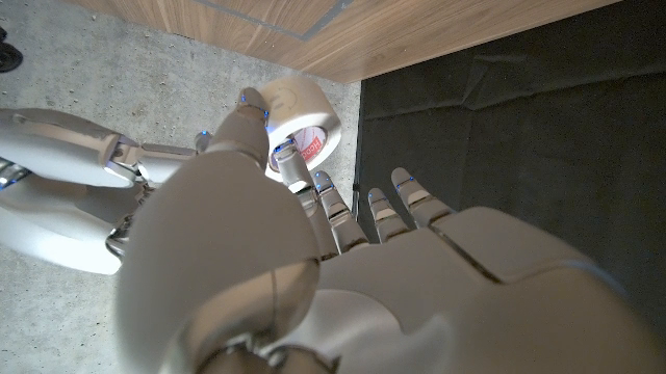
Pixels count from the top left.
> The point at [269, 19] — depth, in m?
About 0.438 m.
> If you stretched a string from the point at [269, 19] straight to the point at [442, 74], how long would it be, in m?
Around 0.382 m.
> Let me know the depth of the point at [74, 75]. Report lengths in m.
Somewhere near 0.509 m.
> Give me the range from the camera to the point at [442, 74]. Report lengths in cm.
The depth is 51.9 cm.
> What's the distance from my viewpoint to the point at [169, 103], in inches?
23.3 in from the camera.
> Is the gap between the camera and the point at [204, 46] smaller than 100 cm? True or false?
True.
